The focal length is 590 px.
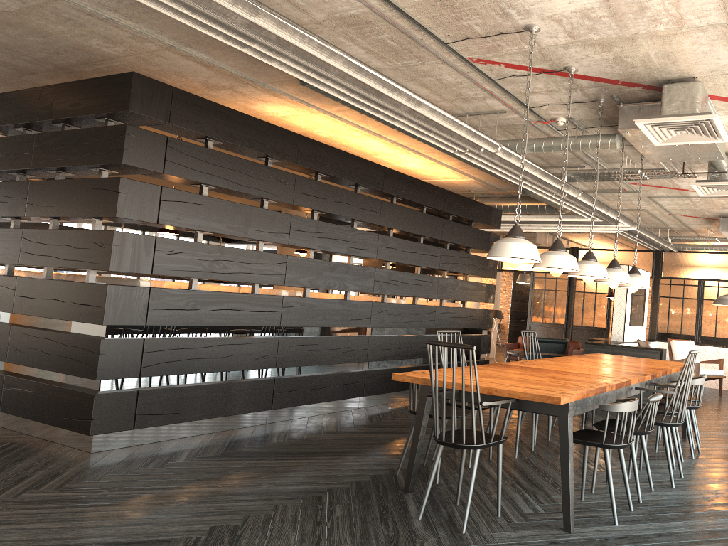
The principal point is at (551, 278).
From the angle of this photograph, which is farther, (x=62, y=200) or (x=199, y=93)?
(x=199, y=93)

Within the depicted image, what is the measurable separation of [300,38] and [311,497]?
275 cm

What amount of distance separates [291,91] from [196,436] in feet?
10.3

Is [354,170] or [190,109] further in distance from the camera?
[354,170]

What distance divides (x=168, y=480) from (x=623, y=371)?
3302 millimetres

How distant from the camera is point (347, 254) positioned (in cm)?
633

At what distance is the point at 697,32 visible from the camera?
3.79 metres

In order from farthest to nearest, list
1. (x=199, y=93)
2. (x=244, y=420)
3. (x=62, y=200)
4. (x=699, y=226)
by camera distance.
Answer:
(x=699, y=226)
(x=199, y=93)
(x=244, y=420)
(x=62, y=200)

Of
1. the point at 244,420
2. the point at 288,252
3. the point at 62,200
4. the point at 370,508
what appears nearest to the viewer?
the point at 370,508

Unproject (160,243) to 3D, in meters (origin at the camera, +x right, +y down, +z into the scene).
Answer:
(-2.98, -0.27, 4.50)

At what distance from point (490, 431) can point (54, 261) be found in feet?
11.7

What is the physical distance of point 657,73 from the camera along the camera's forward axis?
4.48 meters

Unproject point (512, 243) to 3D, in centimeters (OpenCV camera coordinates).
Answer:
(-24, -22, 366)

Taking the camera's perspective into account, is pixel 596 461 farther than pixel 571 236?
No

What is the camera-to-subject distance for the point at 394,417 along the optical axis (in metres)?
6.25

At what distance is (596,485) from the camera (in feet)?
14.2

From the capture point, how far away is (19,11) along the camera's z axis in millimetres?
4233

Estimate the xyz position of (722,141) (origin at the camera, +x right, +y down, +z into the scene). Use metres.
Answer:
(1.37, -1.11, 4.76)

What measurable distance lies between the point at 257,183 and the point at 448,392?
298 centimetres

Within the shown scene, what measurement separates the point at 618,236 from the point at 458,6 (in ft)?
25.6

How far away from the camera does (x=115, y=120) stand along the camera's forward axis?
4547mm

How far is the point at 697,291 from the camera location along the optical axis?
13.4 metres

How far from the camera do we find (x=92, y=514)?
312 centimetres
